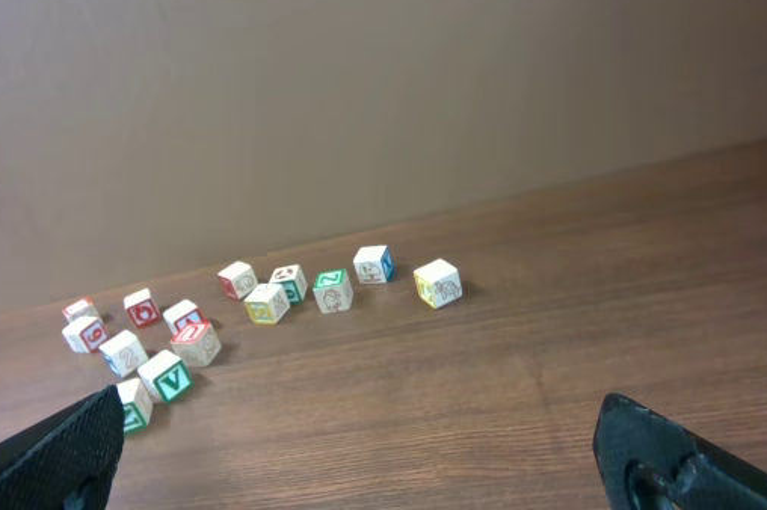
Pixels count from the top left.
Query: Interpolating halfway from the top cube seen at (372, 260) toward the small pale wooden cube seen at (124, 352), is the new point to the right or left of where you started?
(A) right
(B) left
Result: (B)
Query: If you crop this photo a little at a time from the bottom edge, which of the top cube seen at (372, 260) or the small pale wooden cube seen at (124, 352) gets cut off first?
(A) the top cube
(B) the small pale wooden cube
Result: (B)
